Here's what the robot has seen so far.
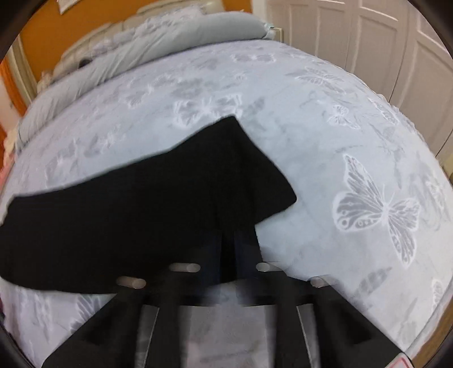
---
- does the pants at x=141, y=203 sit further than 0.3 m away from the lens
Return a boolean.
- False
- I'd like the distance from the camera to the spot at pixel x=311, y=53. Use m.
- 0.993 m
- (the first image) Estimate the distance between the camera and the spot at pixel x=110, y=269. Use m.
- 0.126 m
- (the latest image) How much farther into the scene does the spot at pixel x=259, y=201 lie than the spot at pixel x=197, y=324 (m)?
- 0.045 m
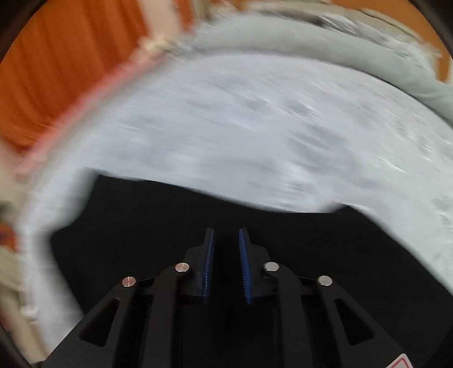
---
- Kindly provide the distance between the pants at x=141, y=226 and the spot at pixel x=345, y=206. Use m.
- 0.193 m
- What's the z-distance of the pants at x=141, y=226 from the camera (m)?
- 0.145 m
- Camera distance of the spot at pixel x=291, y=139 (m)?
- 0.206 m
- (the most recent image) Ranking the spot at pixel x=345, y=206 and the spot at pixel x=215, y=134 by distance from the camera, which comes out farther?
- The spot at pixel x=215, y=134
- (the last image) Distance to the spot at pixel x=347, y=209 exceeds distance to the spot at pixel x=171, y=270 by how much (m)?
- 0.063 m
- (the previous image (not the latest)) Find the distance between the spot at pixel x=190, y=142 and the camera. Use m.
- 0.192 m
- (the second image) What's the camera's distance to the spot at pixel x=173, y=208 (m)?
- 0.152 m
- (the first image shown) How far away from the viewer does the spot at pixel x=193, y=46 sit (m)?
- 0.554 m
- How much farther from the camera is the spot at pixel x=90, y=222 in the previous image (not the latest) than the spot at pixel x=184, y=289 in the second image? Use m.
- 0.089 m
